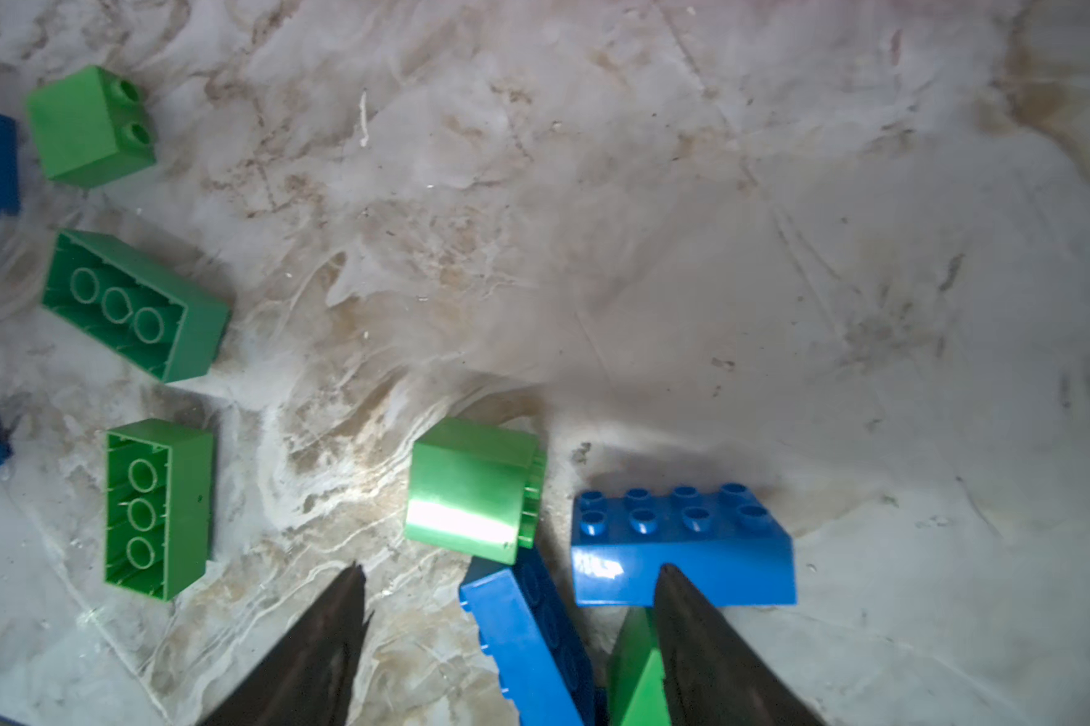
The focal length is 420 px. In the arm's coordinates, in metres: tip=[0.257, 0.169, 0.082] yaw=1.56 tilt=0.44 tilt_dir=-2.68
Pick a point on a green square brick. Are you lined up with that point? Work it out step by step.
Green square brick: pixel (471, 489)
Going straight down, the gripper lands at: (533, 507)
Error right in the picture ≈ -0.018 m
Error up in the picture ≈ 0.007 m
Picture right, in the arm's axes = (cos(yaw), sin(yaw)) = (cos(1.56), sin(1.56)) = (0.011, 1.000)
Picture up, in the arm's axes = (-sin(yaw), cos(yaw)) = (-1.000, 0.011)
Move = error right × picture right + error up × picture up = -0.018 × (0.011, 1.000) + 0.007 × (-1.000, 0.011) = (-0.007, -0.018) m
New position = tip + move = (0.257, 0.169) + (-0.007, -0.018) = (0.250, 0.151) m
Length of the move = √((-0.007)² + (-0.018)²) = 0.019 m
Lined up (within 0.02 m)? 0.019 < 0.02, so yes
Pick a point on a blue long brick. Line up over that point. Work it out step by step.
Blue long brick: pixel (683, 543)
Going straight down, the gripper lands at: (533, 507)
Error right in the picture ≈ 0.046 m
Error up in the picture ≈ -0.006 m
Picture right, in the arm's axes = (cos(yaw), sin(yaw)) = (cos(1.56), sin(1.56)) = (0.011, 1.000)
Picture up, in the arm's axes = (-sin(yaw), cos(yaw)) = (-1.000, 0.011)
Move = error right × picture right + error up × picture up = 0.046 × (0.011, 1.000) + (-0.006) × (-1.000, 0.011) = (0.007, 0.046) m
New position = tip + move = (0.257, 0.169) + (0.007, 0.046) = (0.264, 0.215) m
Length of the move = √(0.007² + 0.046²) = 0.047 m
Lined up before the move (within 0.02 m)? 0.047 ≥ 0.02, so no
